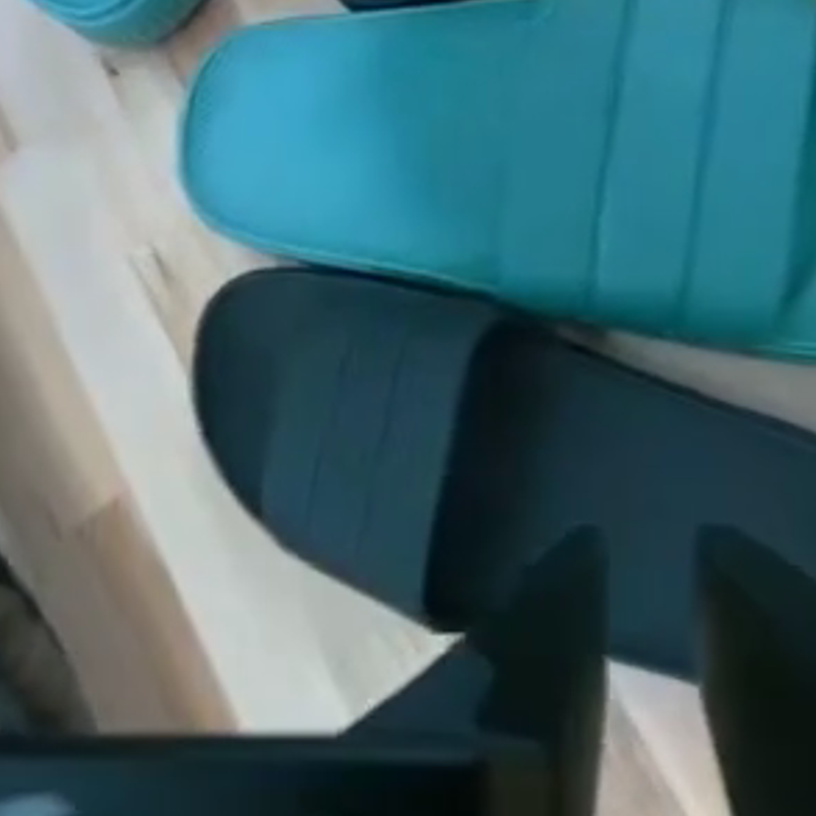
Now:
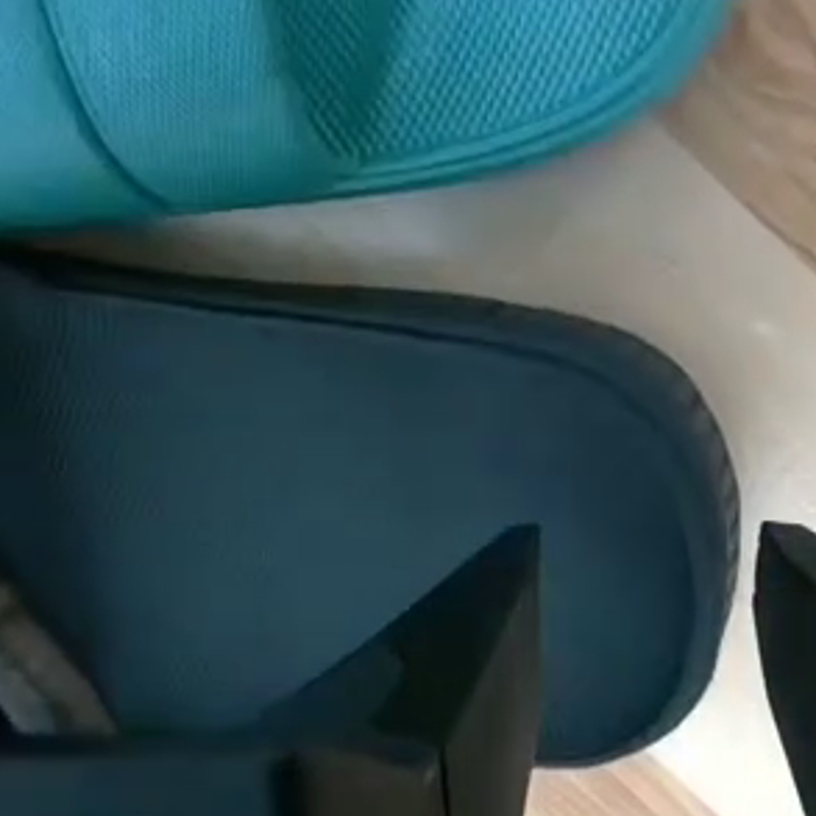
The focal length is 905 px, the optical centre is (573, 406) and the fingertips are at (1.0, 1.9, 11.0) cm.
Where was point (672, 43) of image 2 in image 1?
out of view
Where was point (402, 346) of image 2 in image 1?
[770, 442]
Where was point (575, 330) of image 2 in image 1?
out of view
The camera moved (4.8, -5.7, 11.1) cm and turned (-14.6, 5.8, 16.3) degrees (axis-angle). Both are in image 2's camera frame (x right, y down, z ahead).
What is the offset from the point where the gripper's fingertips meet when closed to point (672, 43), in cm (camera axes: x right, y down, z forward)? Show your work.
In image 1: out of view, so can't triangulate
Depth by eye ≈ 12.6 cm
Right of the camera = (x - centre x) * depth / focal length = (672 - 573) * 12.6 / 905 = 1.4 cm
Down from the camera = (y - centre y) * depth / focal length = (43 - 406) * 12.6 / 905 = -5.1 cm
From the fingertips = (right, down, depth) - fingertips = (1.4, -5.1, 12.6) - (1.0, 1.9, 11.0) = (0.4, -7.0, 1.6) cm
Would the fingertips close on that exact spot? no
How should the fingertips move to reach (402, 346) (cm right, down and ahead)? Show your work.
In image 1: (770, 442)
Lens distortion: small
With the camera's turn undone = (770, 442) rotated by (14.6, -5.8, -16.3) degrees = (650, 167)
Disparity in x = 650 - 402 = 248 px
Pixels from centre = 650 - 573 = 77 px
Depth = (focal length * move right - pixels from centre * move ahead) / disparity = (905 * 4.8 - 77 * 11.1) / 248 = (4344 - 854.7) / 248 = 3489.3 / 248 = 14.1 cm
Right of the camera = (x - centre x) * depth / focal length = (402 - 573) * 14.1 / 905 = -2.7 cm
Down from the camera = (y - centre y) * depth / focal length = (346 - 406) * 14.1 / 905 = -0.9 cm
From the fingertips = (right, down, depth) - fingertips = (-2.7, -0.9, 14.1) - (1.0, 1.9, 11.0) = (-3.7, -2.8, 3.1) cm
Would the fingertips close on that exact spot? no
